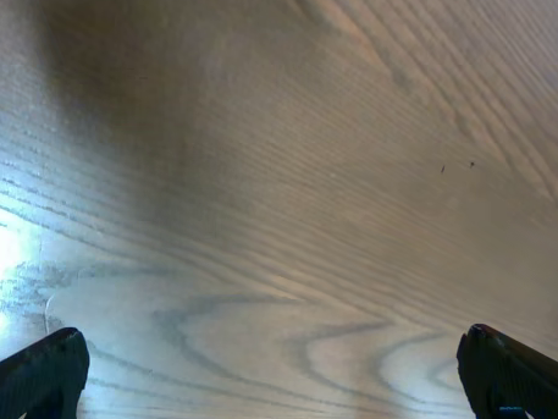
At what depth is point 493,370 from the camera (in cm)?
8.2

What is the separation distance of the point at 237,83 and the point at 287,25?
0.049m

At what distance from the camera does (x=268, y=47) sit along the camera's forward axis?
0.244m

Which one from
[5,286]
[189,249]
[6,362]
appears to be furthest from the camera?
[189,249]

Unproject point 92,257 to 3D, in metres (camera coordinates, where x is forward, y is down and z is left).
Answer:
(0.228, 0.028, 0.108)

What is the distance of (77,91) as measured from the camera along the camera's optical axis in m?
0.203

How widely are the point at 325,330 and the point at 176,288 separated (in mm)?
137

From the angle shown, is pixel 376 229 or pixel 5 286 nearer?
pixel 5 286

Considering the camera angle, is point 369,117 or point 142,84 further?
point 369,117

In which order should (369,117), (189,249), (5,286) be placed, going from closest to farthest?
(5,286)
(189,249)
(369,117)

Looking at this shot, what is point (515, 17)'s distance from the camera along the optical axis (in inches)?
13.40

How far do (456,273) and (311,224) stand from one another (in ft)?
0.619

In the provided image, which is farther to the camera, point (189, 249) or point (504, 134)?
point (504, 134)

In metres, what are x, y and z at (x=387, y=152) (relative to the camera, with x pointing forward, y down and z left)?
(0.312, -0.045, -0.085)

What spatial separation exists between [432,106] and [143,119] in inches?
8.94

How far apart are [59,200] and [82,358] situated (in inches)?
5.66

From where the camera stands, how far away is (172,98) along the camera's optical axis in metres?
0.226

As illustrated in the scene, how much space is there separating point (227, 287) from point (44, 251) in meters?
0.116

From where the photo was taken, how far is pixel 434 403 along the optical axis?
1.449 ft

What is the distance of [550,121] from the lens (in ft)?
1.323

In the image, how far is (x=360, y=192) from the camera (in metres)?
0.310

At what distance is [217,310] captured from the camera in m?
0.278

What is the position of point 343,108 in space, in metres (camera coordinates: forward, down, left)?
(0.282, -0.072, -0.046)
